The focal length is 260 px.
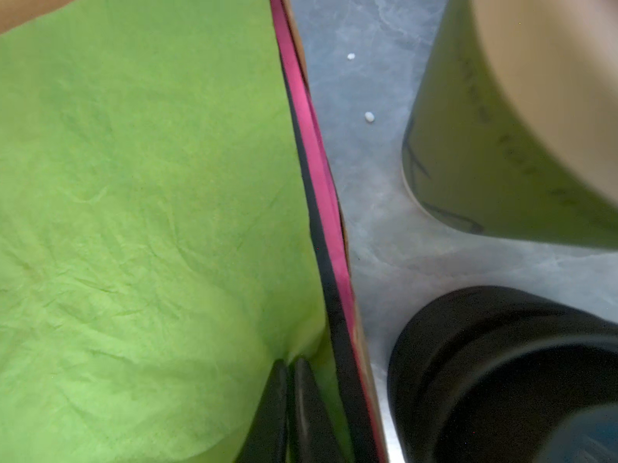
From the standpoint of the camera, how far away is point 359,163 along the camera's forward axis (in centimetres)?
13.5

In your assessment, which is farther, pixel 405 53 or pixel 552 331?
pixel 405 53

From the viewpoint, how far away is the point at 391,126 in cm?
13.5

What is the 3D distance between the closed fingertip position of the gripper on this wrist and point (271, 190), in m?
0.06

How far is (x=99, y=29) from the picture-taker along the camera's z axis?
10.1 centimetres

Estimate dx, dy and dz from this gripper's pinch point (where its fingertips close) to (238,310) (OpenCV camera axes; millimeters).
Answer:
(-20, -21, 0)

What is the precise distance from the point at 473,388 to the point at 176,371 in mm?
99

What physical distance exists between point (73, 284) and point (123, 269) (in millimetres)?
22

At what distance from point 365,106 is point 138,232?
121mm

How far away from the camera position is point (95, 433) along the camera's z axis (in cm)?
9.2

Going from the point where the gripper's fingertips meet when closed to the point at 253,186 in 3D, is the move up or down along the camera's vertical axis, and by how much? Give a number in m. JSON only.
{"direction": "up", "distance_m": 0.065}

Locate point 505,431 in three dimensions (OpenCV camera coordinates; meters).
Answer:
(0.051, 0.049, 0.073)

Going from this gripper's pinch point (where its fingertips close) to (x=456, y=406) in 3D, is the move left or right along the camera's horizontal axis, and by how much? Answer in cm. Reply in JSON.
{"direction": "right", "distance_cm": 5.1}

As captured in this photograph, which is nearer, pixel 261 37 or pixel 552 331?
pixel 552 331

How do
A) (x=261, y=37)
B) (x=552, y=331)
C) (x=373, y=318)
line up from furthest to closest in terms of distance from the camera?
(x=373, y=318) > (x=261, y=37) > (x=552, y=331)

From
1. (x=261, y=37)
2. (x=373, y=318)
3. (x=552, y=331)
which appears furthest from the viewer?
(x=373, y=318)

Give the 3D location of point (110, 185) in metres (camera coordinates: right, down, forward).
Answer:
(-0.082, -0.018, 0.100)

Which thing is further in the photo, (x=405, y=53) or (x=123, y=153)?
(x=405, y=53)

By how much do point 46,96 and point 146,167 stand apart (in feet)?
0.19

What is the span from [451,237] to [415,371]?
60 millimetres

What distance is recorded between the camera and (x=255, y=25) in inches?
3.96

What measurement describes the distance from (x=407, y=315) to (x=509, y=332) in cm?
4.7

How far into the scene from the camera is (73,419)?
9.3 centimetres

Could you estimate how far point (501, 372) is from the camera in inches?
3.20

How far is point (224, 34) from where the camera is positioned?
0.329ft

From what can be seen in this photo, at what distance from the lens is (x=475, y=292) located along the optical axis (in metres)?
0.12

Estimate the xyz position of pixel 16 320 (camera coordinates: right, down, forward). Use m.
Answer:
(-0.121, 0.034, 0.099)
